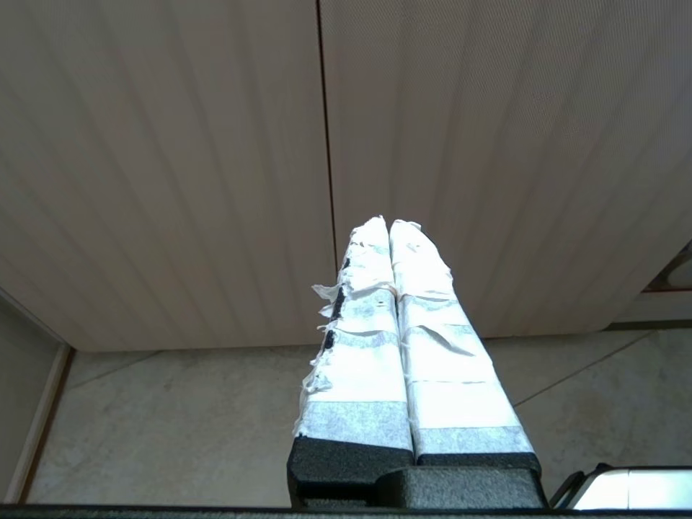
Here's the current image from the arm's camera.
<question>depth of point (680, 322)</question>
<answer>81.9 centimetres</answer>
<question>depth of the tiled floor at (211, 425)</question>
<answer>74.5 centimetres</answer>
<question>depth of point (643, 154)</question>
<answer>43.5 centimetres</answer>
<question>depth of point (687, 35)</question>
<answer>33.7 centimetres</answer>
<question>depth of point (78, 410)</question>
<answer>76.4 centimetres</answer>
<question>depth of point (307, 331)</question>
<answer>72.6 centimetres</answer>
